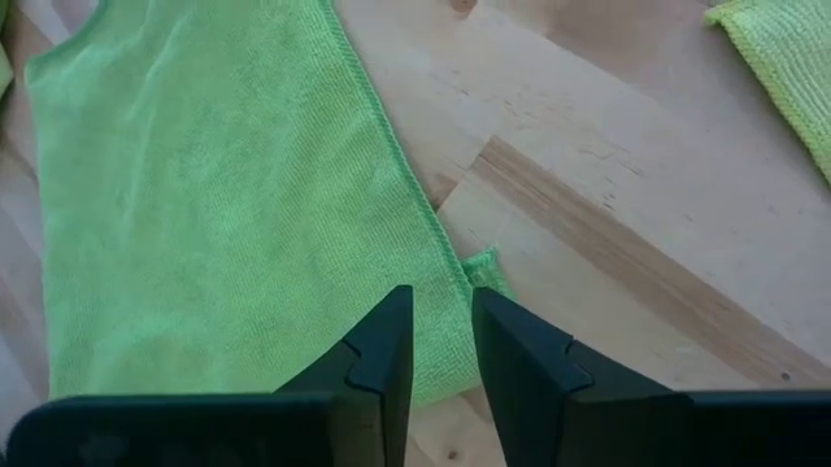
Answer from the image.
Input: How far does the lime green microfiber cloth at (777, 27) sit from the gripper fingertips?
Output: 146 mm
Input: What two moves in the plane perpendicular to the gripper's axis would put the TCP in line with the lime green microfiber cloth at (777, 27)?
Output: 113 mm right, 71 mm up
